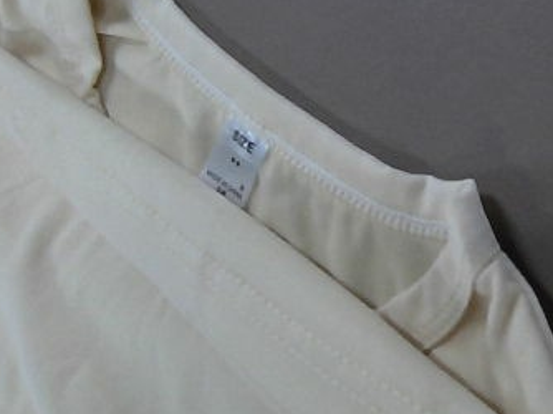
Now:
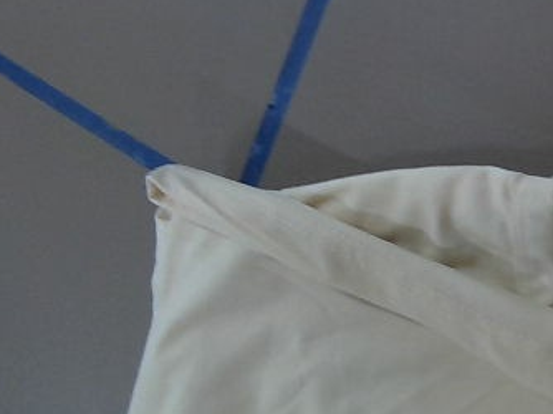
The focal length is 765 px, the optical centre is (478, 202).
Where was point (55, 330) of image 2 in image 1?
out of view
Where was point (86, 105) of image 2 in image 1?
out of view
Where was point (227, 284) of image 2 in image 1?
out of view
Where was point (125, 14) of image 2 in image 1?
out of view
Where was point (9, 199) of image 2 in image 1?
out of view
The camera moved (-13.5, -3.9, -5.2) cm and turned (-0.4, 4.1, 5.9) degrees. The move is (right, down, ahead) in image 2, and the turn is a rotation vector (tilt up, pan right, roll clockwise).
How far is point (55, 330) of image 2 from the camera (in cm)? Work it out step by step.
In image 1: out of view, so can't triangulate
Estimated depth ≈ 39.8 cm
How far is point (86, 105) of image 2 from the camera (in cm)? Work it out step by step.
In image 1: out of view, so can't triangulate
Estimated depth ≈ 38.0 cm
